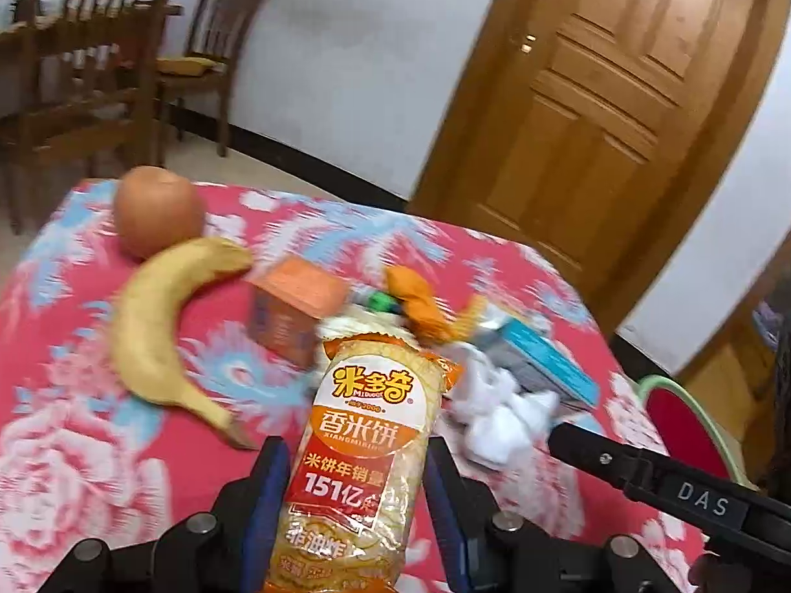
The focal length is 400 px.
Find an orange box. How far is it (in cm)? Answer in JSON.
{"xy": [297, 292], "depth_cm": 22.5}
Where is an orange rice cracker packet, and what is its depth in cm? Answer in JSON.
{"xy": [343, 526], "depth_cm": 9.8}
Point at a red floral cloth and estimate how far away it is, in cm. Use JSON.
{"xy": [48, 455], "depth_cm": 15.2}
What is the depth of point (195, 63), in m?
1.25
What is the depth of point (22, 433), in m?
0.15
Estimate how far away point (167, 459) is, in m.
0.18
